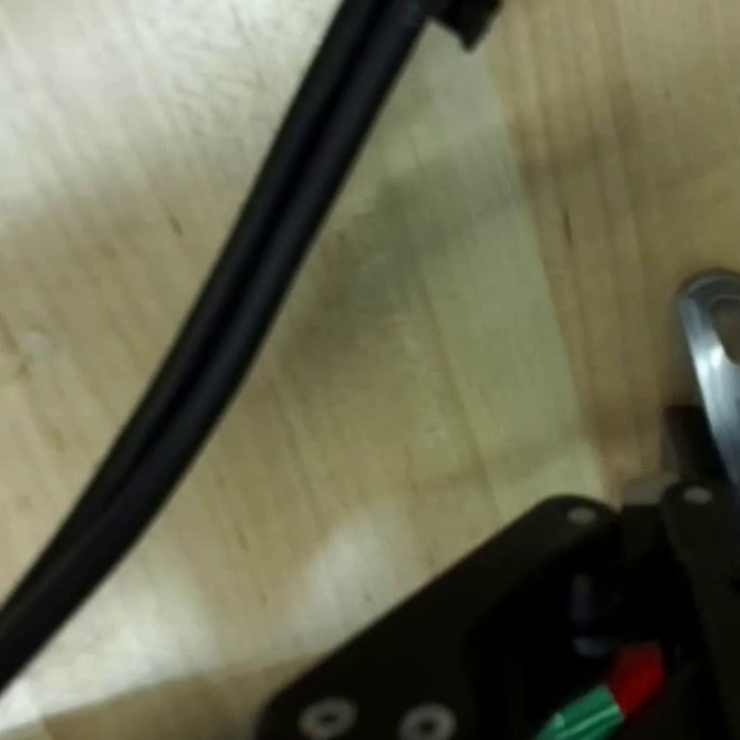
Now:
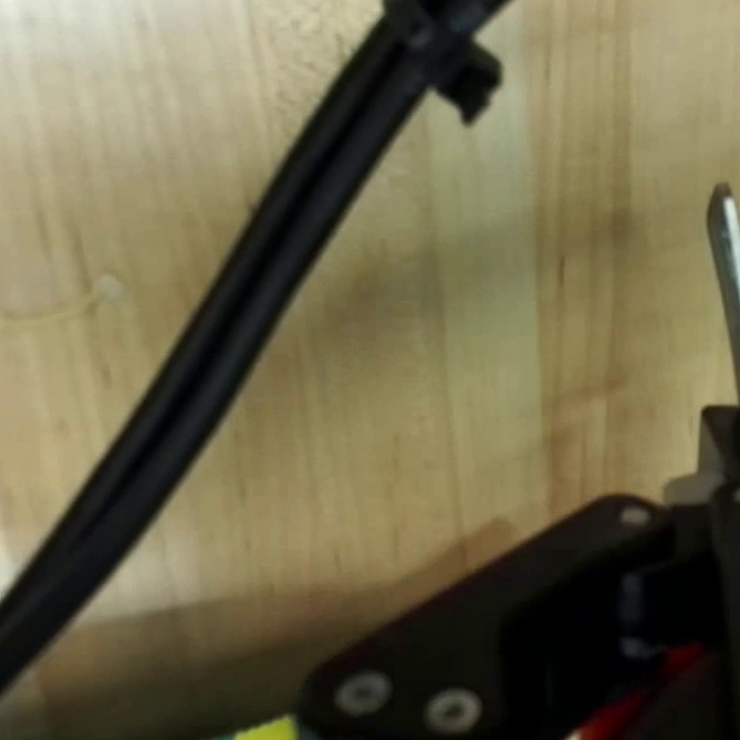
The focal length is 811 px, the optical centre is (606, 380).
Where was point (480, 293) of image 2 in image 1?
[472, 272]
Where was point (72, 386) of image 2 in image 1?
[25, 457]
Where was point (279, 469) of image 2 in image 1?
[278, 510]
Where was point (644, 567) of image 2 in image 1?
on the gripper
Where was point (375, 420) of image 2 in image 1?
[377, 438]
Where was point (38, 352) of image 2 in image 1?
out of view
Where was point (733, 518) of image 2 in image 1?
on the gripper
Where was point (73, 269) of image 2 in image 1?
out of view
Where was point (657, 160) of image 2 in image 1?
[664, 69]
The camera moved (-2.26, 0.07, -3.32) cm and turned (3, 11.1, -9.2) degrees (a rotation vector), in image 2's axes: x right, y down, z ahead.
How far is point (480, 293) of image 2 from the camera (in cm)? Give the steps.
Same point in image 1: (472, 272)
Lens distortion: small
With the camera's turn undone = (472, 272) rotated by (-3, -11.1, 9.2) degrees = (322, 277)
Parallax in x = 322 − 480 = -158 px
Pixels from centre = 322 − 606 = -284 px
Depth = (focal length × move right − pixels from centre × move ahead) / parallax = (811 × (-2.26) − (-284) × (-3.32)) / (-158) = (-1832.86 − 942.88) / (-158) = -2775.74 / (-158) = 17.6 cm
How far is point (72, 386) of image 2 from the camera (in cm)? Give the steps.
Same point in image 1: (25, 457)
Lens distortion: small
With the camera's turn undone = (25, 457) rotated by (-3, -11.1, 9.2) degrees = (-268, 392)
Parallax in x = -268 − 72 = -340 px
Pixels from centre = -268 − 606 = -874 px
Depth = (focal length × move right − pixels from centre × move ahead) / parallax = (811 × (-2.26) − (-874) × (-3.32)) / (-340) = (-1832.86 − 2901.68) / (-340) = -4734.54 / (-340) = 13.9 cm
